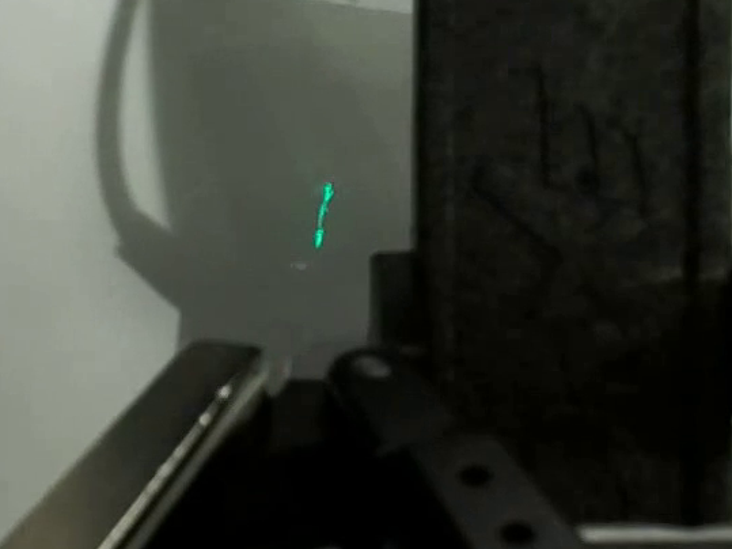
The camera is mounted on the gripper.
Query: Looking at this photo, what's the depth of the eraser located at column 576, row 113? In centimetres, please. Digits only.
Result: 15.7
Query: Estimate the camera's range to pixel column 626, row 242. In centimetres, please. Digits only.
Result: 15.7
Query: Depth estimate for pixel column 97, row 457, please. In centimetres, please. Digits only.
Result: 10.6
Query: Any idea how far pixel column 496, row 135 is from pixel column 715, row 118? In centimetres, please. Digits only.
Result: 3.5
Query: Quick one: depth of pixel column 459, row 63? In centimetres, please. Digits only.
Result: 15.8
Query: What depth would a depth sensor at the camera report for pixel column 496, row 135? In centimetres, please. Digits only.
Result: 15.8
